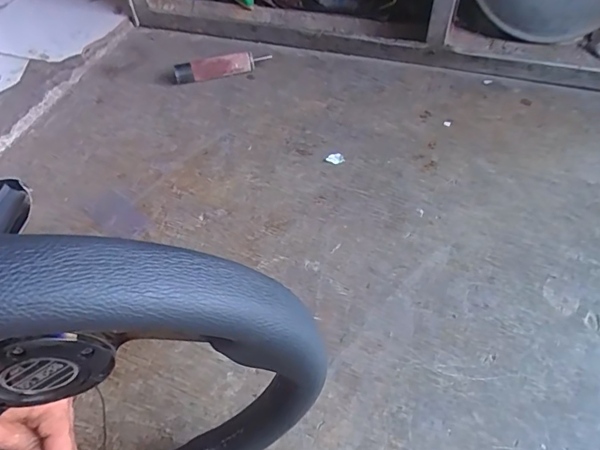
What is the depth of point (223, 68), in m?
0.765
